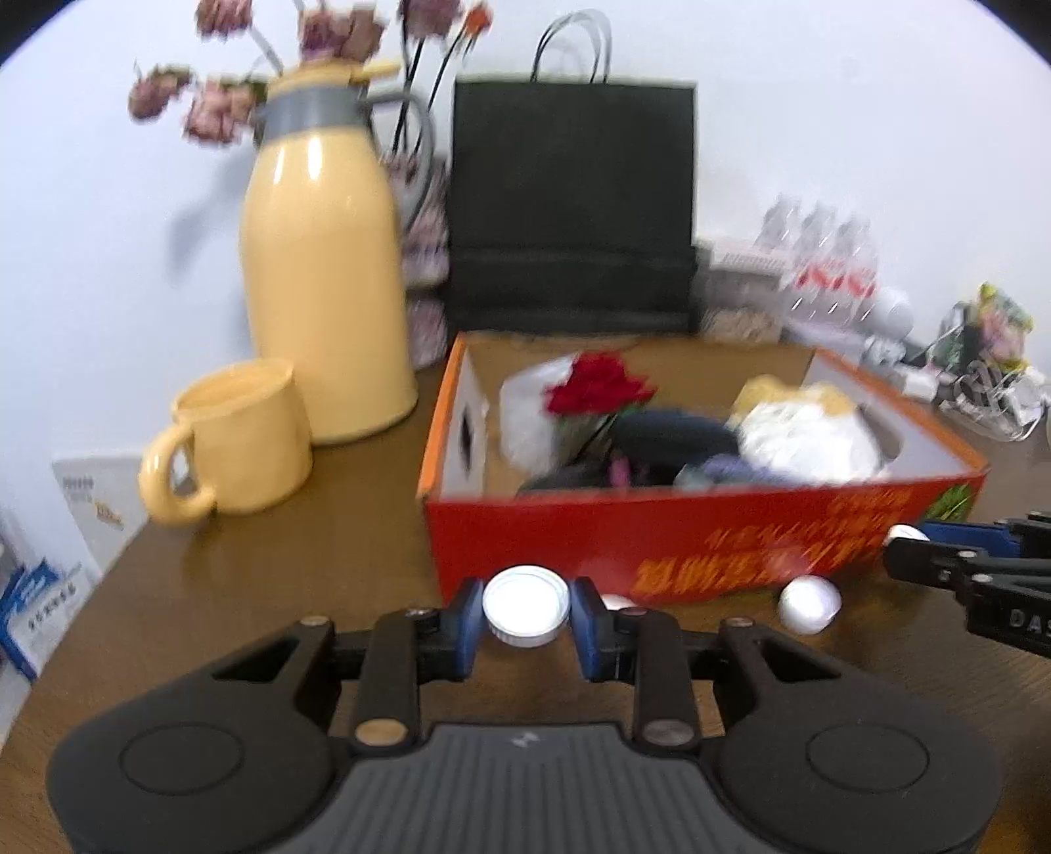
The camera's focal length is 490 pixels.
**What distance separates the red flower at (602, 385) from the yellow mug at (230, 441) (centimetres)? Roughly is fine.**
23 cm

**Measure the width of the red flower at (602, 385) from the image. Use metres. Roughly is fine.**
0.05 m

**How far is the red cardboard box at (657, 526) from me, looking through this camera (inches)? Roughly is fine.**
8 in

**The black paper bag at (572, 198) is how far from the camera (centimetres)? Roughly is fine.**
44 cm

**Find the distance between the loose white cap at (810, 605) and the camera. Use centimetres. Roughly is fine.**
21 cm

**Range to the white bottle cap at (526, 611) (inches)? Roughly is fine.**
6 in

